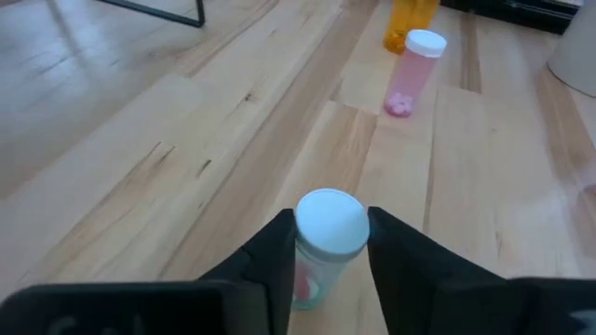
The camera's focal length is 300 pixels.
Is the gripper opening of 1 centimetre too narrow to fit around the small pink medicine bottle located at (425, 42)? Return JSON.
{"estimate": true}

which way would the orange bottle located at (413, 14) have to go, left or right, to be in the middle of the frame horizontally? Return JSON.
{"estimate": "left"}

